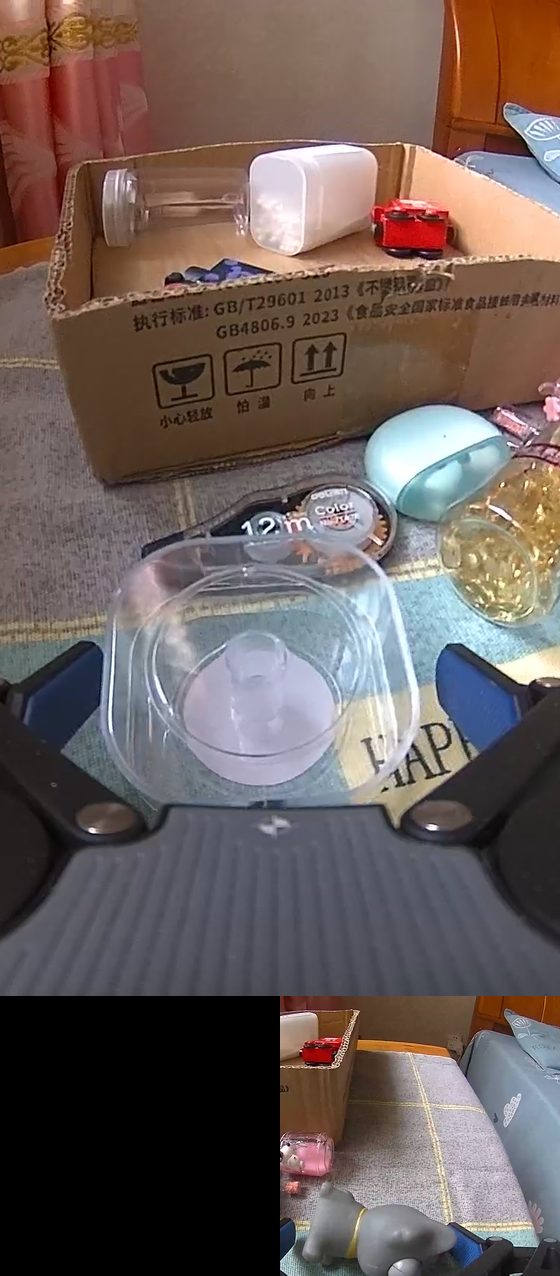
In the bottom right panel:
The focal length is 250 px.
Q: Please compare the grey toy animal located at (379, 1230) and the point at (486, 1185) and say which is nearer to the camera.
A: the grey toy animal located at (379, 1230)
Q: Which one is closer to the lens, the pink jar located at (308, 1156) or the point at (548, 1139), in this image?
A: the pink jar located at (308, 1156)
Q: How far would I have to move to get from the pink jar located at (308, 1156) to the point at (318, 1104) in a straight line?
A: about 0.039 metres
Q: camera to the point at (326, 1151) longer than camera to the point at (543, 1211)? (yes/no)
A: no
Q: Report the depth value at the point at (425, 1253).
A: about 0.098 metres
